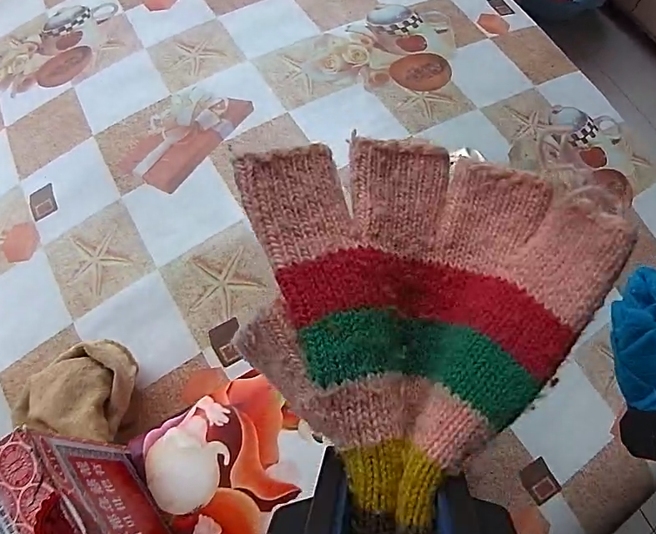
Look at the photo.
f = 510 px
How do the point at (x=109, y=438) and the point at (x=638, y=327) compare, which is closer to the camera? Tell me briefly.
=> The point at (x=638, y=327) is nearer.
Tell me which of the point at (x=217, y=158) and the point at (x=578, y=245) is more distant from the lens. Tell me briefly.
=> The point at (x=217, y=158) is further.
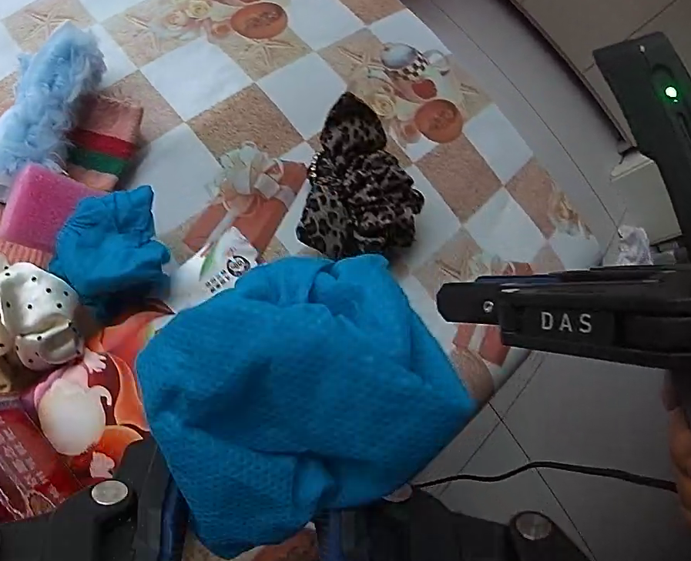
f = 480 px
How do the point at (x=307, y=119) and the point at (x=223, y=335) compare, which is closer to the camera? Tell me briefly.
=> The point at (x=223, y=335) is nearer.
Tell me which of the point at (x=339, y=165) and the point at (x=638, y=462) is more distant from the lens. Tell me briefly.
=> The point at (x=638, y=462) is further.
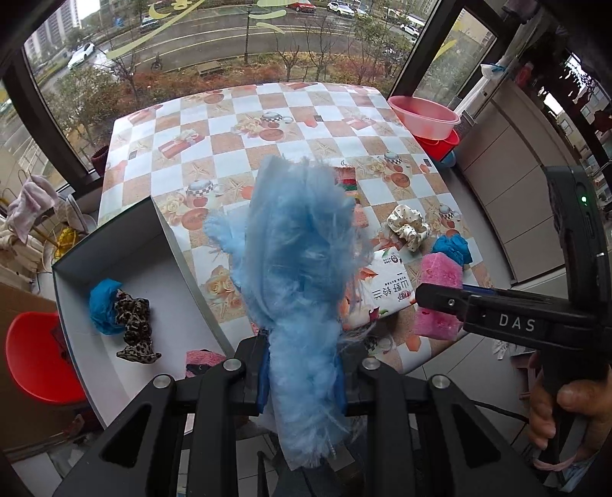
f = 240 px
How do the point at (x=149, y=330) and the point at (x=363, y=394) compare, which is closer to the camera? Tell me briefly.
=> The point at (x=363, y=394) is nearer.
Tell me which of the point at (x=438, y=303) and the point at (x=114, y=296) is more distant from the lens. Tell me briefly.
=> The point at (x=114, y=296) is further.
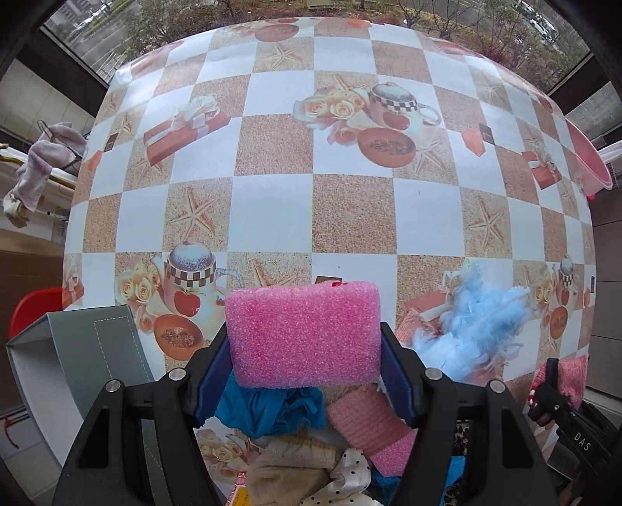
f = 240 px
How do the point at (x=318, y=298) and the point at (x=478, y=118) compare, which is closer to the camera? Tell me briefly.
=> The point at (x=318, y=298) is nearer.
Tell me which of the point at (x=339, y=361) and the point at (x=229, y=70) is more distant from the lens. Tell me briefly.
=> The point at (x=229, y=70) is further.
